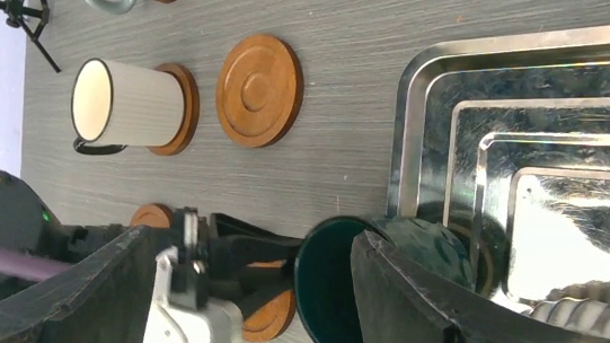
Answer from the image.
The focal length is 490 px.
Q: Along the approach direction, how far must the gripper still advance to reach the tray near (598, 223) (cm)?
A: 8 cm
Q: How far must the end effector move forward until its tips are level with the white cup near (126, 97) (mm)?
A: 297 mm
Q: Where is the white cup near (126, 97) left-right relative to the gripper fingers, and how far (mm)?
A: left by 133 mm
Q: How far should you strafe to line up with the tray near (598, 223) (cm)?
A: right by 20 cm
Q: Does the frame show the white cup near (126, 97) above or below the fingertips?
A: above
